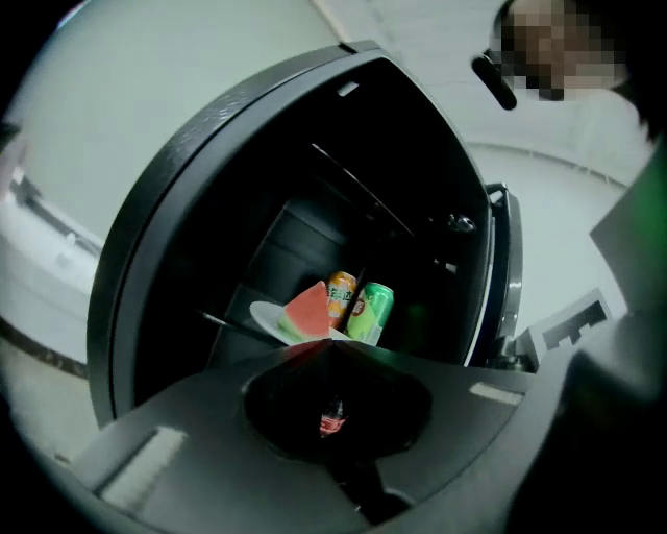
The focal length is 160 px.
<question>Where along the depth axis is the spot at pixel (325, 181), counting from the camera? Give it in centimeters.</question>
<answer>40.2 cm</answer>
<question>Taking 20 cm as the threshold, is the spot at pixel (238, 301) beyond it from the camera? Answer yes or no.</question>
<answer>Yes</answer>
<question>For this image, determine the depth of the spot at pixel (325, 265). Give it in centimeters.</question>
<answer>41.0 cm</answer>
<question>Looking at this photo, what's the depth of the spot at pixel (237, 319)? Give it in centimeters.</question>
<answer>30.6 cm</answer>
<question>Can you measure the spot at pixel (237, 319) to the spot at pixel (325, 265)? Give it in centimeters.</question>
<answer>25.0 cm</answer>
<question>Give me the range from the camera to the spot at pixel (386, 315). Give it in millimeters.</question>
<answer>262 mm</answer>
